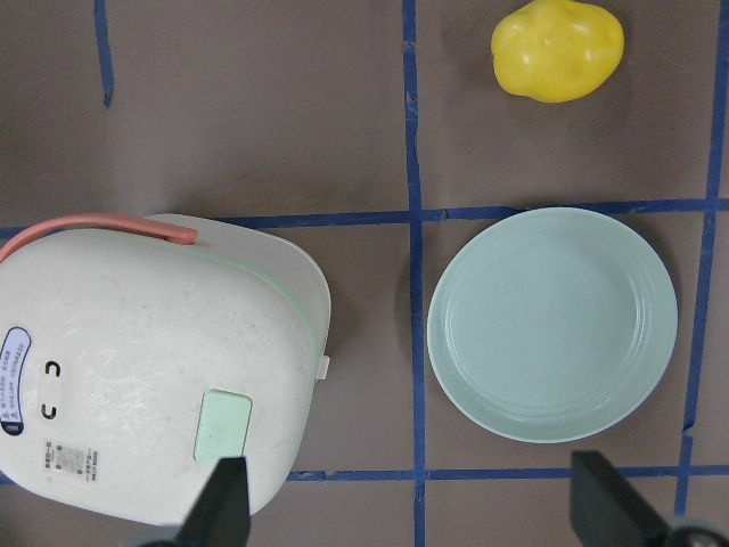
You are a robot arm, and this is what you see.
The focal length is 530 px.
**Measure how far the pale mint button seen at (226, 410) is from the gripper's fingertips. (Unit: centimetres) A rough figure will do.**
approximately 15 cm

